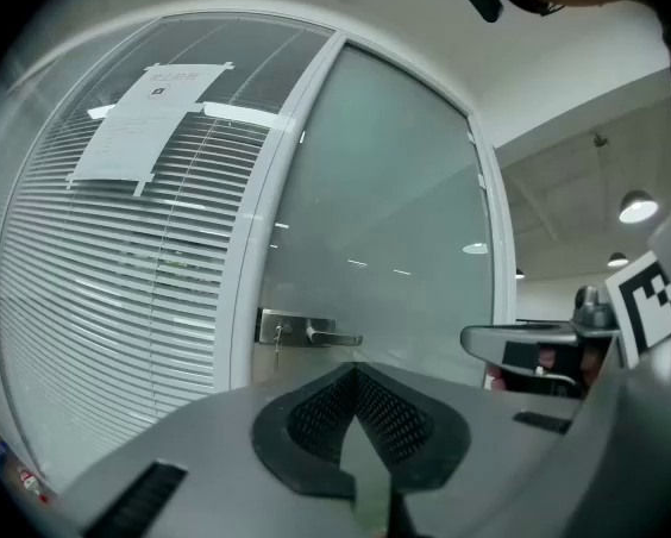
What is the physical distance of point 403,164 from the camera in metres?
0.53

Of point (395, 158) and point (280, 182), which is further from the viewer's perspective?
point (395, 158)

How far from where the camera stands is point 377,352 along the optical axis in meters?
0.42

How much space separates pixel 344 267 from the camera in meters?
0.43

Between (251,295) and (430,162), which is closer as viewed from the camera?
(251,295)

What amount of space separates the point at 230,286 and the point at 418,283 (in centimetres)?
47.0

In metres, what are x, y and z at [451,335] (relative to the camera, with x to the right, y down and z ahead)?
(0.390, 0.225, 0.514)

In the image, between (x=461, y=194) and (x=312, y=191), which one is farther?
(x=461, y=194)

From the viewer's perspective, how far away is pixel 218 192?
32.7 cm

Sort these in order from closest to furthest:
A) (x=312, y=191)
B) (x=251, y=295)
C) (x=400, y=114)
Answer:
(x=251, y=295), (x=312, y=191), (x=400, y=114)

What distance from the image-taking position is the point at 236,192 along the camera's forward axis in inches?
13.27

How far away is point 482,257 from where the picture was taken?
2.082 ft

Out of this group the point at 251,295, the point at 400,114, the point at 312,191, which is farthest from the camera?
the point at 400,114

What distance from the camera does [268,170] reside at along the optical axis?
34.4cm

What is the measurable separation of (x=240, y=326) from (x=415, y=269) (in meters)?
0.46

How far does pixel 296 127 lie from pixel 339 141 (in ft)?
0.45

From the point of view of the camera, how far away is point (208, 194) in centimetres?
32.1

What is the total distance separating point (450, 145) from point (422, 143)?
0.22 metres

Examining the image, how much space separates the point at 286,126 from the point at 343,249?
337 millimetres

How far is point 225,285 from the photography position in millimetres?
296

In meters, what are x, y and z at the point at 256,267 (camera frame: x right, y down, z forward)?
(-0.146, -0.004, 0.320)

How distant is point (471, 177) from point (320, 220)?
80.3cm

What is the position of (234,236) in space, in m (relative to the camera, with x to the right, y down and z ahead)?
(-0.187, -0.061, 0.311)
